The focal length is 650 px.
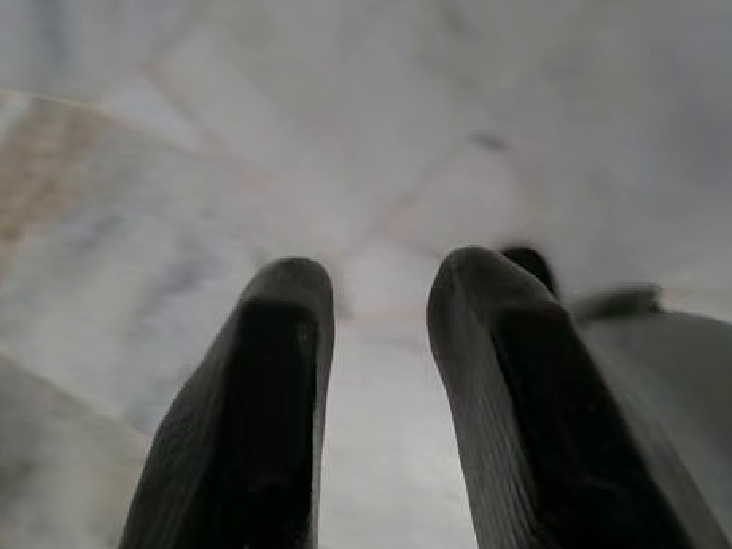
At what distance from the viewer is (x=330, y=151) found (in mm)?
676

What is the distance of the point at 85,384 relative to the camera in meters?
0.782

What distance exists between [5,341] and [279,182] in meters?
0.417

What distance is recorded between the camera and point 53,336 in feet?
2.574

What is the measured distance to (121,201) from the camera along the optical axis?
749 mm

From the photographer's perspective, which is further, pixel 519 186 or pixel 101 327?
pixel 101 327

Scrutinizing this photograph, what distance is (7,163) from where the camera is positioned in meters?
0.781

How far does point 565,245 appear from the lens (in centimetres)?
63.2

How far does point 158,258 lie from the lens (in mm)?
740

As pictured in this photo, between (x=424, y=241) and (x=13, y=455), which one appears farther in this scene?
(x=13, y=455)

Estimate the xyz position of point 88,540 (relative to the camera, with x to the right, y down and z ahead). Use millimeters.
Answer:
(-341, 326, 801)

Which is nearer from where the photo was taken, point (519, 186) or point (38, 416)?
point (519, 186)

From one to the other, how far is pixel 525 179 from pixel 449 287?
0.568 meters

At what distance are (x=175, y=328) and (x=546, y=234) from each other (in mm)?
418

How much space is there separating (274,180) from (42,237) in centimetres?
31.4

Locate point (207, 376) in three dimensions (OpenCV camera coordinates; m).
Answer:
(-0.016, 0.010, 0.066)

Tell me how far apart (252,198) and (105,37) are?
283 millimetres

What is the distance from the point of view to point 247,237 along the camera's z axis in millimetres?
703

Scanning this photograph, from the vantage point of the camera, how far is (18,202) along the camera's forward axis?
2.562 ft

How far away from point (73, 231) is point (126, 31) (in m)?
0.249

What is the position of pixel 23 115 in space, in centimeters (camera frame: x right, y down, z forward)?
(-42.5, -19.7, 77.5)
